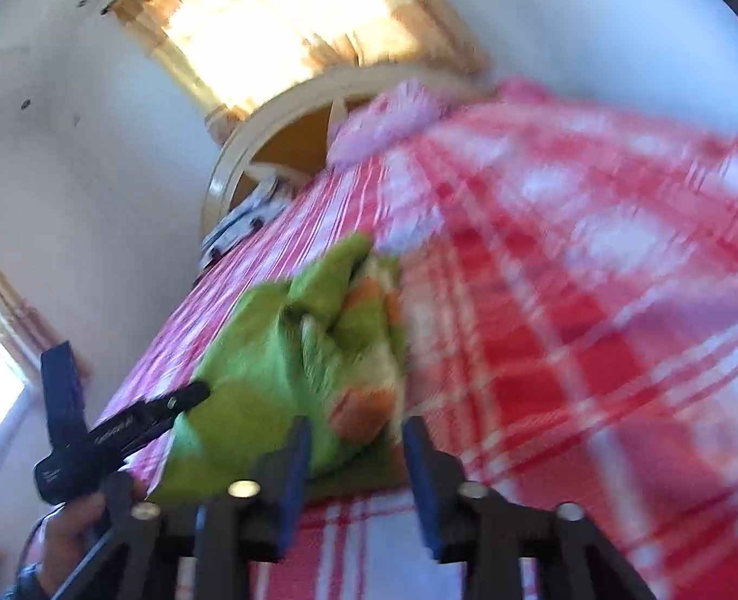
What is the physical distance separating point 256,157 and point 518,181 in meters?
1.649

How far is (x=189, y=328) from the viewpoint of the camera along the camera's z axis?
68.7 centimetres

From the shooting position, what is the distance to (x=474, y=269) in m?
0.248

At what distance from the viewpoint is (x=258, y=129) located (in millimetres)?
1547

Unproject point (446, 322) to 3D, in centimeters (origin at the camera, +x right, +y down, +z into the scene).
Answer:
(5.1, 1.4, 21.3)

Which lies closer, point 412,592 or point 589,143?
point 412,592

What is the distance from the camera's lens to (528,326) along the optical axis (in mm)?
166

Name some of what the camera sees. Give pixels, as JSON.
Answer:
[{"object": "garment", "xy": [264, 357]}]

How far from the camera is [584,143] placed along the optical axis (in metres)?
0.327

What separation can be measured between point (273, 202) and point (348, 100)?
0.654 metres

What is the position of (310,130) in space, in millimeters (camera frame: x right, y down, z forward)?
(-292, -892, 1559)

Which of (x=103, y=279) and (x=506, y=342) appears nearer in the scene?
(x=506, y=342)

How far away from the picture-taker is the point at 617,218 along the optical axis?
0.616 feet

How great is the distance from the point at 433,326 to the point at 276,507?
167 millimetres

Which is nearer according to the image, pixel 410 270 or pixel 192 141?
pixel 410 270

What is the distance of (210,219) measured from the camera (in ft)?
5.970

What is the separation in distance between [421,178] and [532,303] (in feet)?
1.382

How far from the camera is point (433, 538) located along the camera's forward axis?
61mm
